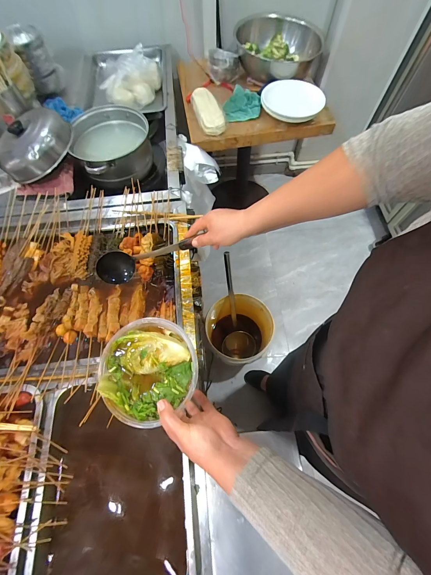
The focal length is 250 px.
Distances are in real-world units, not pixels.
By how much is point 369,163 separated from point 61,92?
1.359 m

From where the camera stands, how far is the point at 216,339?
154.3 cm

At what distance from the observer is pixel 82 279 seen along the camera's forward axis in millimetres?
696

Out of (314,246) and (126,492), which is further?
(314,246)

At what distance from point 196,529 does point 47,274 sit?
26.93 inches

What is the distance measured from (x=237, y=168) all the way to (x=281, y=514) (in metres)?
2.109

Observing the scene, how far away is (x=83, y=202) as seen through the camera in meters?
0.812

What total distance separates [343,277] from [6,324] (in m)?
1.695

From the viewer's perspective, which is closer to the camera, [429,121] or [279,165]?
[429,121]

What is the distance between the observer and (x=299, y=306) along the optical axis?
5.059 ft

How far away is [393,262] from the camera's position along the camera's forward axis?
0.805ft

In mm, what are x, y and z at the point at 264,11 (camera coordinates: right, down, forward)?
(240, -1352, 1242)

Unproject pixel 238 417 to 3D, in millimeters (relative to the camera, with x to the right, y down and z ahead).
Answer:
(113, 643, 1253)

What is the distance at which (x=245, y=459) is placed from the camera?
0.351 metres

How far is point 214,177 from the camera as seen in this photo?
1089 mm

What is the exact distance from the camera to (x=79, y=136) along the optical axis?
851 mm

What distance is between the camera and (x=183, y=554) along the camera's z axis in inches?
19.15

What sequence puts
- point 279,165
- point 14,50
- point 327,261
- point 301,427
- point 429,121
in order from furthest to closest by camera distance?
1. point 279,165
2. point 327,261
3. point 14,50
4. point 301,427
5. point 429,121

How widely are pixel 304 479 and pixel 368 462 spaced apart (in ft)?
0.476

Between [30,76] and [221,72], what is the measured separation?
77.3 cm

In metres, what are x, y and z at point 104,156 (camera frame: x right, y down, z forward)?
(-0.382, -0.454, 0.877)

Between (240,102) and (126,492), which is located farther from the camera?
(240,102)

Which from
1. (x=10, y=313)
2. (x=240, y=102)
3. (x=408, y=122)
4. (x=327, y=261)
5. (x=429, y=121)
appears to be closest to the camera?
(x=429, y=121)
